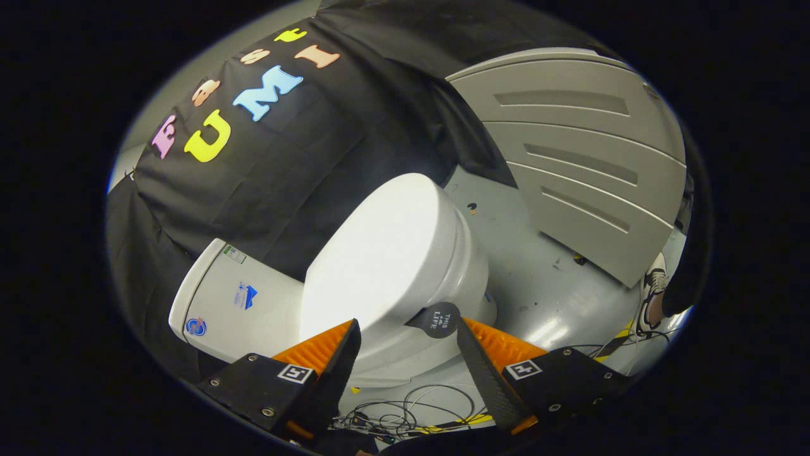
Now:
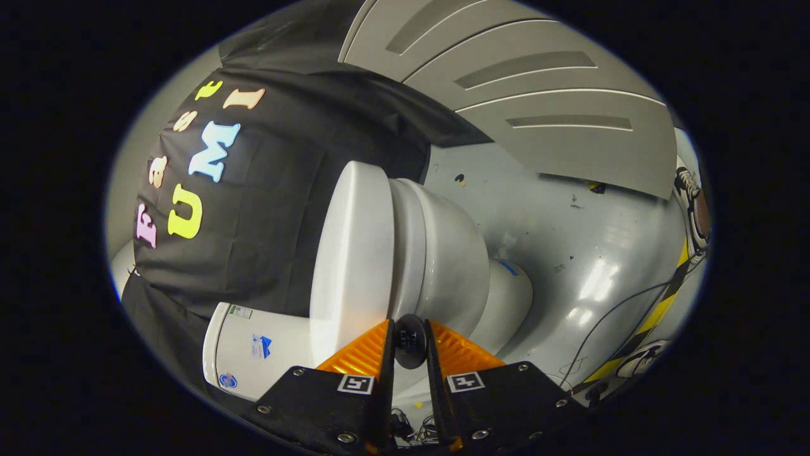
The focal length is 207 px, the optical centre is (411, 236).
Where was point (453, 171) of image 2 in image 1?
[468, 198]
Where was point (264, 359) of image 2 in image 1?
[244, 310]
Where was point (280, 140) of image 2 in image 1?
[332, 108]
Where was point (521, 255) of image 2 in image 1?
[497, 288]
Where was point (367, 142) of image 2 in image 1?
[405, 140]
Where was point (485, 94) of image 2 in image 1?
[540, 163]
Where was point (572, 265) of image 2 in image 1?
[534, 309]
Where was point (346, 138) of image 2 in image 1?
[389, 129]
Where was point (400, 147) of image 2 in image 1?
[430, 156]
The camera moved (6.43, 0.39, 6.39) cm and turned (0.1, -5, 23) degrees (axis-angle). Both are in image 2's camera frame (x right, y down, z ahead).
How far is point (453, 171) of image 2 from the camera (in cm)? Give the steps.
In image 1: (468, 198)
Lens distortion: too large to triangulate
Estimated depth: about 77.3 cm
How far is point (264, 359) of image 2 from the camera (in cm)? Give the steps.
In image 1: (244, 310)
Lens distortion: too large to triangulate
Estimated depth: about 24.0 cm
